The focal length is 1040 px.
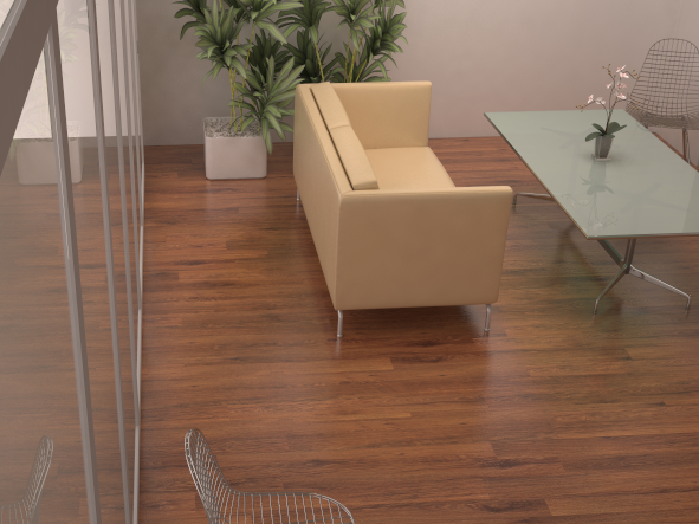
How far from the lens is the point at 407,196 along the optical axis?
5.13 metres

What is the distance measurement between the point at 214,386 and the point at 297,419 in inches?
18.6

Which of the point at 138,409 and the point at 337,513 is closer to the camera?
the point at 337,513

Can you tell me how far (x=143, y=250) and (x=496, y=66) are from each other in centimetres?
320

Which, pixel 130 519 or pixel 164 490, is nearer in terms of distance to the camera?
pixel 130 519

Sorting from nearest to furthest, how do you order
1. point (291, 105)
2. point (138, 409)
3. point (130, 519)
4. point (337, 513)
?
1. point (130, 519)
2. point (337, 513)
3. point (138, 409)
4. point (291, 105)

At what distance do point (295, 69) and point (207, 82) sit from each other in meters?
0.96

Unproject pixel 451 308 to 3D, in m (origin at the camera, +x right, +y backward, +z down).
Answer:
(0.55, -5.77, 0.25)

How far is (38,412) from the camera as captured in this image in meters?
1.34

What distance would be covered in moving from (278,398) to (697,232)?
2.28 meters

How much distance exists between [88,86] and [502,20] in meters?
5.78

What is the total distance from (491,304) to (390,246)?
0.88 meters

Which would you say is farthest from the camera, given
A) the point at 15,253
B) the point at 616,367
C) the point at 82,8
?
the point at 616,367

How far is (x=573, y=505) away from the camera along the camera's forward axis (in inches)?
171

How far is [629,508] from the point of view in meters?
4.35

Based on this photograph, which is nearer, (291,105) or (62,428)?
(62,428)

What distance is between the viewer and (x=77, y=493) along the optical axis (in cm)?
180

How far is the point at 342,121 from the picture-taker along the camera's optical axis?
233 inches

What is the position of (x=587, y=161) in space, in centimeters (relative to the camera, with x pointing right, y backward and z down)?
(137, -625, -58)

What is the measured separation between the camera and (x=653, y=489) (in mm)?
4471

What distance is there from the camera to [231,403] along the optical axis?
15.9 feet

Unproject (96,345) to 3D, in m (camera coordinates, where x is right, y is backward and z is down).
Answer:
(-0.58, -2.37, 0.19)

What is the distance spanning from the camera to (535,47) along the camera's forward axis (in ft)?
26.0
